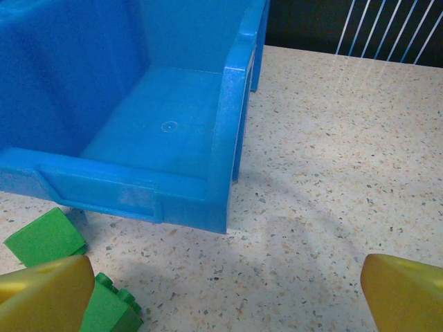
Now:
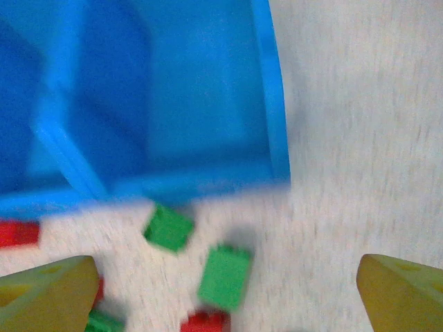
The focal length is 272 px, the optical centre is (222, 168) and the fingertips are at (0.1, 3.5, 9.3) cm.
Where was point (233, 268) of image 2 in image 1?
[108, 309]
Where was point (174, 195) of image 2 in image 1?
[78, 196]
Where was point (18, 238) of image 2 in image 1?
out of view
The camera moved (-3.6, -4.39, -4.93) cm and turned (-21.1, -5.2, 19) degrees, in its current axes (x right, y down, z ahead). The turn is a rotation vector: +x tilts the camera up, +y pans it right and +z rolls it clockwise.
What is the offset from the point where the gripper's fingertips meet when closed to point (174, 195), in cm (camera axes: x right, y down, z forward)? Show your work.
Same point in image 1: (78, 196)
Lens distortion: small
With the camera's turn undone = (78, 196) rotated by (21.1, 5.2, -19) degrees = (108, 137)
Disparity in x = 108 - 174 = -66 px
Pixels from centre = 108 - 222 = -114 px
Depth = (focal length × move right - pixels from centre × move ahead) / disparity = (272 × (-3.6) - (-114) × (-4.93)) / (-66) = (-979.2 - 562.02) / (-66) = -1541.22 / (-66) = 23.4 cm
Right of the camera = (x - centre x) × depth / focal length = (174 - 222) × 23.4 / 272 = -4.1 cm
Down from the camera = (y - centre y) × depth / focal length = (195 - 168) × 23.4 / 272 = 2.3 cm
From the fingertips = (right, down, depth) - fingertips = (-4.1, 2.3, 23.4) - (0.1, 3.5, 9.3) = (-4.2, -1.2, 14.1) cm
Is that point where the fingertips would close? no
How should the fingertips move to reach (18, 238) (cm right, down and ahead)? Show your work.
Same point in image 1: out of view, so can't triangulate
Depth ≈ 26.2 cm
Right of the camera ≈ -20.0 cm
Down from the camera ≈ 6.9 cm
From the fingertips = (right, down, depth) - fingertips = (-20.0, 6.9, 26.2) - (0.1, 3.5, 9.3) = (-20.1, 3.4, 16.9) cm
Is that point where the fingertips would close? no
